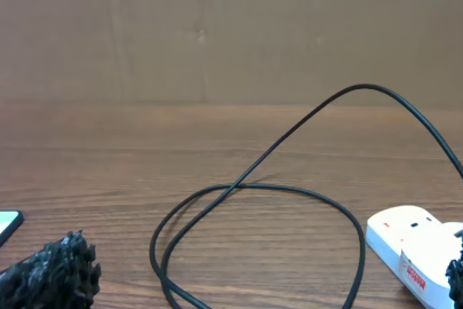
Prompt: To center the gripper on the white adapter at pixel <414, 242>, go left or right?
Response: Right

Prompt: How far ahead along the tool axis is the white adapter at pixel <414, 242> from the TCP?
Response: Approximately 14.3cm

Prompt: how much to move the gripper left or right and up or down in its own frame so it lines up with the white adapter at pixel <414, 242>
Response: Right 9.9cm; down 12.7cm

